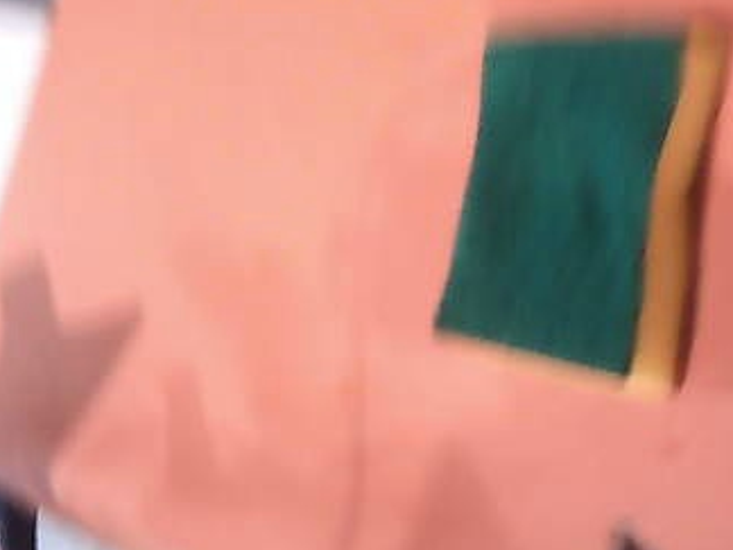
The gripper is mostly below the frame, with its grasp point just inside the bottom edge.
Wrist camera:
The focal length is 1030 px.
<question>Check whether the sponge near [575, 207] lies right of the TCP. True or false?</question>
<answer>True</answer>
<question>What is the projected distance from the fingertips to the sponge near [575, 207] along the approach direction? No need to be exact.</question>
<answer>18cm</answer>
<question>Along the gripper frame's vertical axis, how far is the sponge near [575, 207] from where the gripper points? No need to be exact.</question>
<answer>9cm down</answer>
